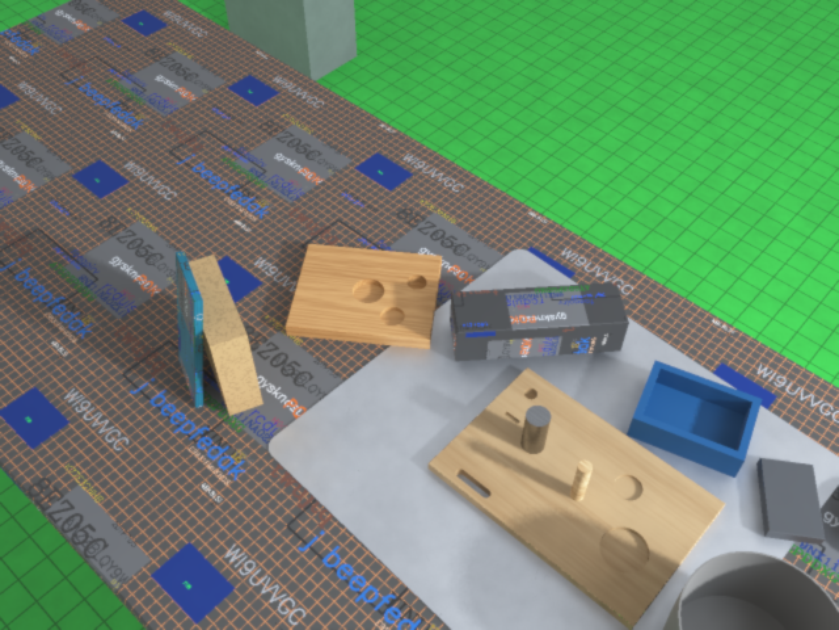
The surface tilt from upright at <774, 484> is 90°.
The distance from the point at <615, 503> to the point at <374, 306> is 29.5 cm.
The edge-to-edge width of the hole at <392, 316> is 2.4 cm.
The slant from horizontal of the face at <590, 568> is 0°.
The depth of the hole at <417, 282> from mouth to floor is 1.1 cm.
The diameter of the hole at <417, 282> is 2.0 cm.
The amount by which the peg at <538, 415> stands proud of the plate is 4.4 cm.
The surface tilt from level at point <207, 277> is 0°.
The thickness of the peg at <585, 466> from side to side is 1.2 cm.
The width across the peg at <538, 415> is 2.1 cm.
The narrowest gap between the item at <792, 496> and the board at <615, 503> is 3.2 cm.
